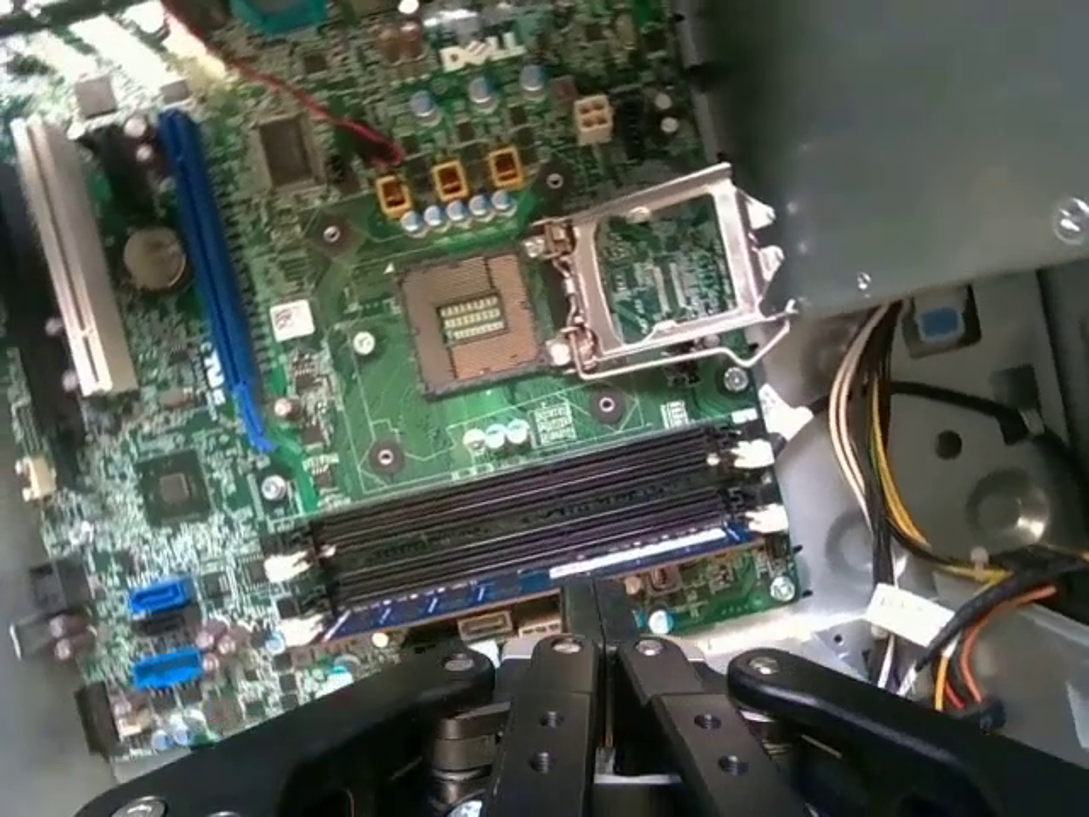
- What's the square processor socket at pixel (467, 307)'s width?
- ~1.5 in
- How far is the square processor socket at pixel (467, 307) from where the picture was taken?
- ~8.7 in
